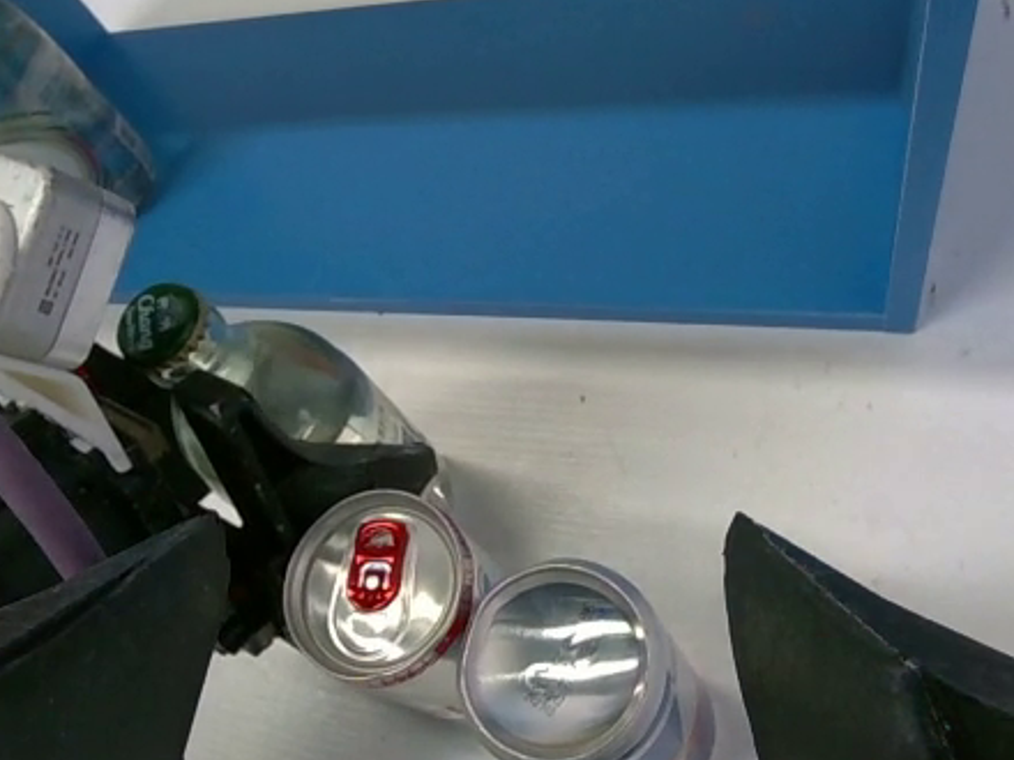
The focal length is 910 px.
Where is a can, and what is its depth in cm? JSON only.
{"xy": [388, 579], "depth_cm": 23.5}
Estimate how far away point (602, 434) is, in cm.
38.2
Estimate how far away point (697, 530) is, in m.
0.353
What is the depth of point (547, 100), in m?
0.456
